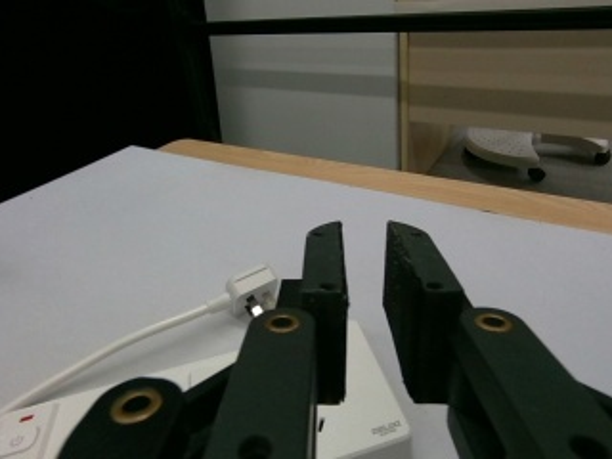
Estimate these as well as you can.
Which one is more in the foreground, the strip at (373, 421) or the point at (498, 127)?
That's the strip at (373, 421).
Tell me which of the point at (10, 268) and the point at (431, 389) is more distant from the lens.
The point at (10, 268) is deeper.
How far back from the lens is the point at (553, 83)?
Somewhere near 1.197 m.
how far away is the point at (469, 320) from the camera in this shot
0.068 m or so.
